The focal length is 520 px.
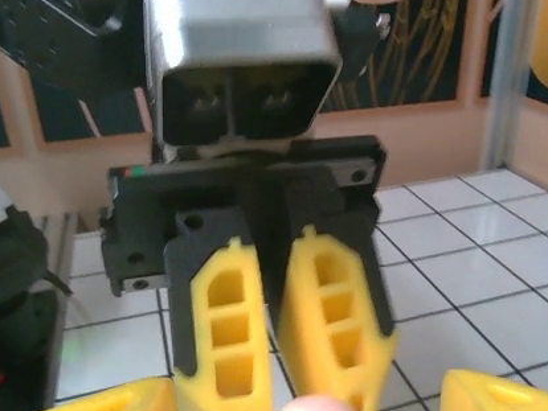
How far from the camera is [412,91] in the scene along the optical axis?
2.807 feet

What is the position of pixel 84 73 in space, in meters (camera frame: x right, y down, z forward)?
(-0.085, -0.060, 0.239)

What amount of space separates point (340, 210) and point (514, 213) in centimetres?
65.7

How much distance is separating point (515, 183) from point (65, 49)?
76.7cm

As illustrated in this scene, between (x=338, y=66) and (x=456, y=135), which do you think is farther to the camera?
(x=456, y=135)

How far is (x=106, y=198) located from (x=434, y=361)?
0.524 meters

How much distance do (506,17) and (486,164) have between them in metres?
0.257

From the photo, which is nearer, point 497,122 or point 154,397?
point 154,397

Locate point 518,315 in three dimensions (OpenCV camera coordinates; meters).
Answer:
(0.255, 0.115, 0.533)

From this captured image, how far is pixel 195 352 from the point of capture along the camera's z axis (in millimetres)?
136

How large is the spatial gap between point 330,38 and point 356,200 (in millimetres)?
88

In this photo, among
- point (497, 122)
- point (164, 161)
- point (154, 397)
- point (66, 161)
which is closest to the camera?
point (154, 397)

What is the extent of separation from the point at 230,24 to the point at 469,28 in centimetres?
83.5

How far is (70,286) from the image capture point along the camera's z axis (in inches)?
24.19

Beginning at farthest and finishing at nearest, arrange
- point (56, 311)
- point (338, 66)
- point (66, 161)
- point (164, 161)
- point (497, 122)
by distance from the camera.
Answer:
1. point (497, 122)
2. point (66, 161)
3. point (56, 311)
4. point (164, 161)
5. point (338, 66)

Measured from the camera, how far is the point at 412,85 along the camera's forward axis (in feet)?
2.789

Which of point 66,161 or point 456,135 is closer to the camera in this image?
point 66,161

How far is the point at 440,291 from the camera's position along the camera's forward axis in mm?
575

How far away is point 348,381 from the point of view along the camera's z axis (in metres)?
0.138

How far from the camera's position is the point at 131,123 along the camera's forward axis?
2.463 feet

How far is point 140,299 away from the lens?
58.8 cm

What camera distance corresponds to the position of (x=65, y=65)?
0.790 feet

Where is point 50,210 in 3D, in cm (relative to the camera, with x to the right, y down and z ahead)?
(-32.4, 0.8, 77.0)
